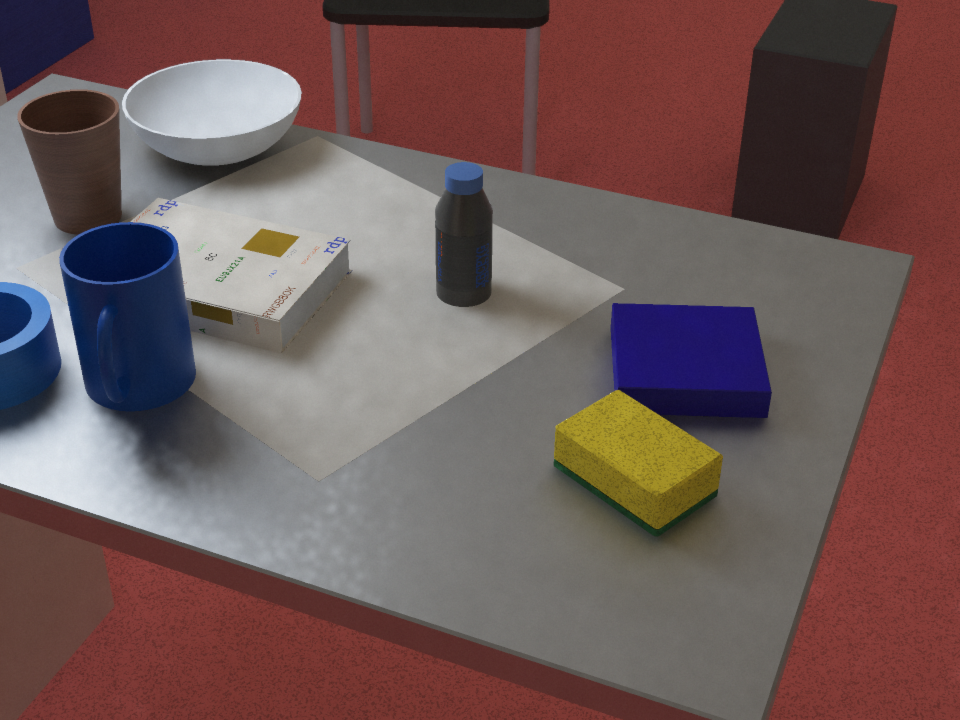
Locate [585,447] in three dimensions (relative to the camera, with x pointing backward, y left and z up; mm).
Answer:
(-952, -72, -60)

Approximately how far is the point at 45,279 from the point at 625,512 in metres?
0.547

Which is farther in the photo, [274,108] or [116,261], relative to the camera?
[274,108]

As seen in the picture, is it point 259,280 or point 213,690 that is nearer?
point 259,280

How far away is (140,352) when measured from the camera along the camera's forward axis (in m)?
1.008

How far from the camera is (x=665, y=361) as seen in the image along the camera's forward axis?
1050 mm

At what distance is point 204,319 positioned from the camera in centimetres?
110.7

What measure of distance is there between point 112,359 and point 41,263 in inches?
10.70

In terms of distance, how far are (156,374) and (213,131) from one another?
435mm

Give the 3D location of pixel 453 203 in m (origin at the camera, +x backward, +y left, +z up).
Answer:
(-1.102, 0.021, 0.123)

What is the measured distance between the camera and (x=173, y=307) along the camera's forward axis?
1010 mm

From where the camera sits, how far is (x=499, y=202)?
128.8cm

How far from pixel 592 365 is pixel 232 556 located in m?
0.328

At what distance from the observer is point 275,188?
1306 mm

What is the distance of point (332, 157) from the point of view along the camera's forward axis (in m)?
1.355

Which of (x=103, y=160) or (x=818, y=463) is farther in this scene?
(x=103, y=160)

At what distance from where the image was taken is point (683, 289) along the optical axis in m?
1.174
